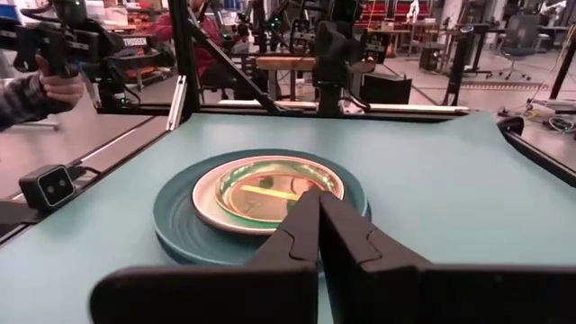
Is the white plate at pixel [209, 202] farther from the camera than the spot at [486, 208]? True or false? False
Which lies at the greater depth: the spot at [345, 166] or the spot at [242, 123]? The spot at [242, 123]
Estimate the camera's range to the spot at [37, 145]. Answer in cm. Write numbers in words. Two hundred fifty-six centimetres
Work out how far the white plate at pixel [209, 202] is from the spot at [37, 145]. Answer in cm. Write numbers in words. Three hundred eight centimetres
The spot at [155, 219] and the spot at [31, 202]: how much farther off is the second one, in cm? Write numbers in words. Seven centimetres
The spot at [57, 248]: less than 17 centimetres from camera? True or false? False
